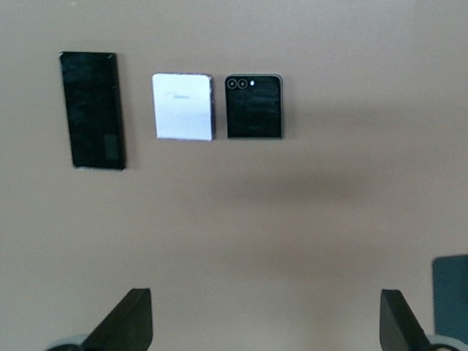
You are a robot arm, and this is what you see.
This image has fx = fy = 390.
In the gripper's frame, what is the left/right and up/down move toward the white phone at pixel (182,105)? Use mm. Move the gripper 129 millimeters left and 92 millimeters up.
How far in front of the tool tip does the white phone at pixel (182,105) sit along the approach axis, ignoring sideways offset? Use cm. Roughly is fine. Still 34 centimeters.
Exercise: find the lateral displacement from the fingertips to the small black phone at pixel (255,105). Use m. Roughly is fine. Close to 0.04 meters left.
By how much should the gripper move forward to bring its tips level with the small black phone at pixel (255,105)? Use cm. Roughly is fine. 35 centimeters along the approach axis.
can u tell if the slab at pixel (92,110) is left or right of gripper It's left for the slab at pixel (92,110).
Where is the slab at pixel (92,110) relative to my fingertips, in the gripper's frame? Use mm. Using the gripper's own axes, the move from the fingertips to the slab at pixel (92,110) is 253 millimeters left, 86 millimeters up and 356 millimeters forward.
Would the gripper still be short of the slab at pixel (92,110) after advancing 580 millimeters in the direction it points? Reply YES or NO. NO.
